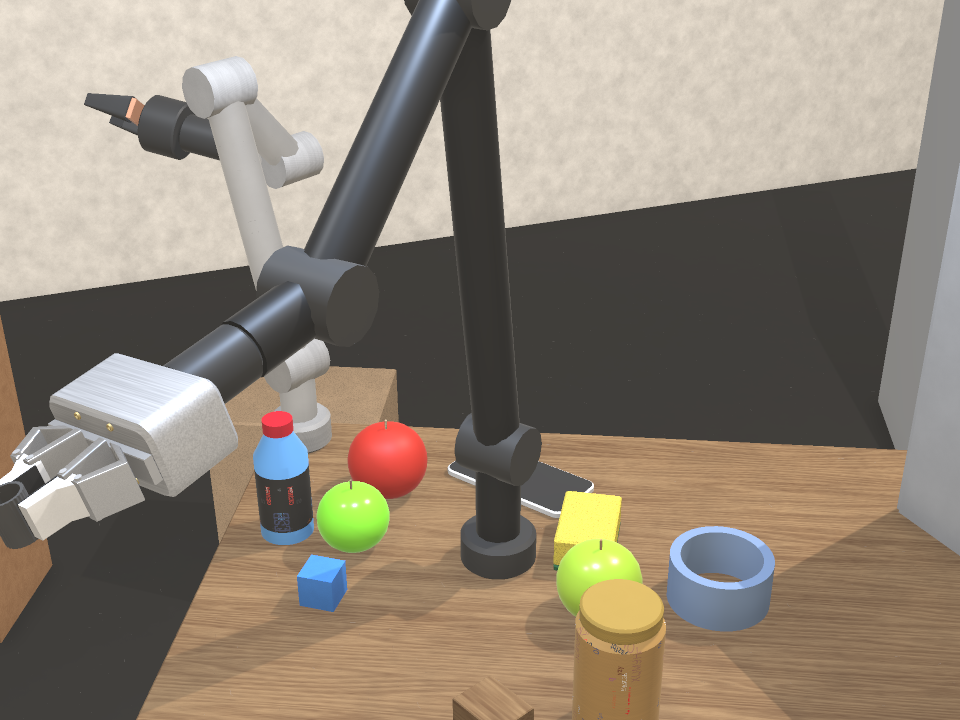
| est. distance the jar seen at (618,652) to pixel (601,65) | 3.62 meters. |
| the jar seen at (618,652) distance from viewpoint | 0.95 meters. |
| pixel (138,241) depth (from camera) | 4.05 meters. |
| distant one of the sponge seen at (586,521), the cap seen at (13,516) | The sponge. |
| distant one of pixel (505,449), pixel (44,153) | Pixel (44,153). |
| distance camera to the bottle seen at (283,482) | 1.22 meters. |
